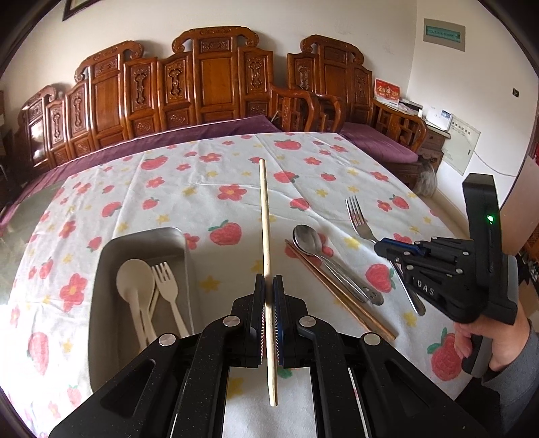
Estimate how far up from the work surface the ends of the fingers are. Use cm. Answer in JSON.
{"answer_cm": 11.0}
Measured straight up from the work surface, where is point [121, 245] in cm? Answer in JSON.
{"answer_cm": 4.6}
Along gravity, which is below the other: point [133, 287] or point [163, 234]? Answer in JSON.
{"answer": "point [133, 287]"}
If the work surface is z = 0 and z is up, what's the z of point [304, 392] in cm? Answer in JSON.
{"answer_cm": 0.0}
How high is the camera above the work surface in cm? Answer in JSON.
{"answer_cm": 22.7}
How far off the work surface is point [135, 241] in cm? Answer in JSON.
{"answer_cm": 4.5}
